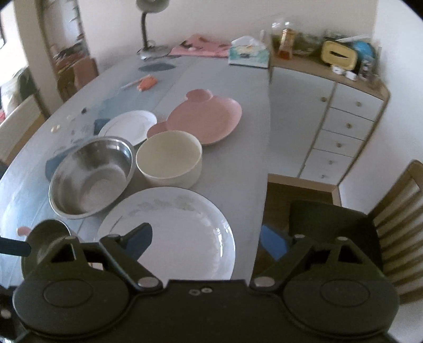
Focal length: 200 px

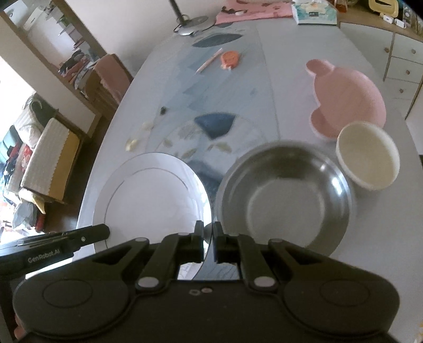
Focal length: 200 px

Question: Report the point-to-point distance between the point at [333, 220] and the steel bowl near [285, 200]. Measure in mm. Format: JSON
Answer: {"answer_mm": 85}

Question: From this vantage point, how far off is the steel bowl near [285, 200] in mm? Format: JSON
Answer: {"answer_mm": 294}

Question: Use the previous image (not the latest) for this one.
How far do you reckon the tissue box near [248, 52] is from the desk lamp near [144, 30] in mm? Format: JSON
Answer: {"answer_mm": 587}

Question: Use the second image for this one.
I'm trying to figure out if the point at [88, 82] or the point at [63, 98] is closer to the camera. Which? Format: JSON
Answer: {"answer": "point at [88, 82]"}

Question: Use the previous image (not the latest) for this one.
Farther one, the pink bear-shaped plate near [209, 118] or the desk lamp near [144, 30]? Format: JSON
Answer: {"answer": "desk lamp"}

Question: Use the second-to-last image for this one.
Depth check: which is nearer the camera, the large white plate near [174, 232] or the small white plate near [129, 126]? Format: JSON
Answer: {"answer": "large white plate"}

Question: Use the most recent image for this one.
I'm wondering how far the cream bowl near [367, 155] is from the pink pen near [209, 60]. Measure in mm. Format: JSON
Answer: {"answer_mm": 499}

